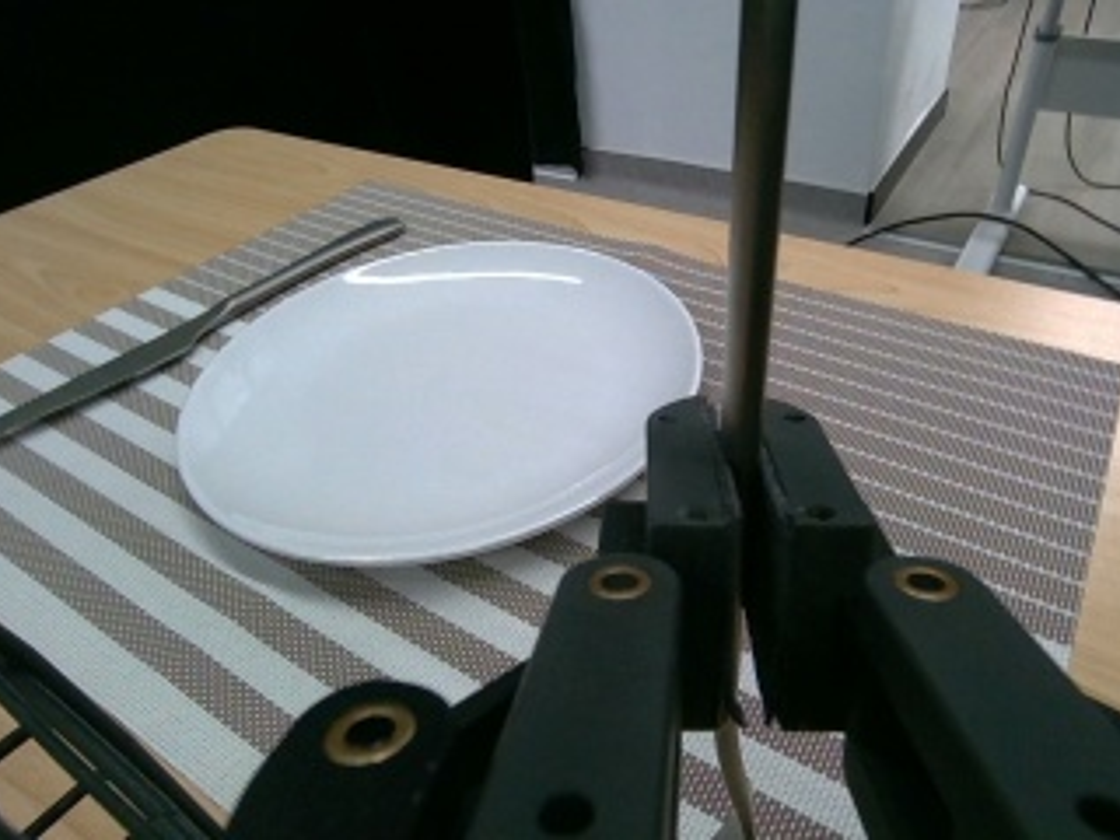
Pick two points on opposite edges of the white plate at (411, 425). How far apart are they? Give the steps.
Actual size ≈ 19.3 cm
Edges: (180, 447), (698, 360)
Size in pixels = √((698 - 180)² + (447 - 360)²) = 525 px
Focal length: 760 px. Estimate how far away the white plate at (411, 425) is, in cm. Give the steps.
Depth = focal length · actual size / size in pixels = 760 · 19.3 / 525 = 27.9 cm
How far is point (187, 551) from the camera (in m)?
0.258
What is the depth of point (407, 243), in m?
0.427
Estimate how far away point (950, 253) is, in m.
1.590
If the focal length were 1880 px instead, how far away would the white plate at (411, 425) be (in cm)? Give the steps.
Depth = focal length · actual size / size in pixels = 1880 · 19.3 / 525 = 69.1 cm
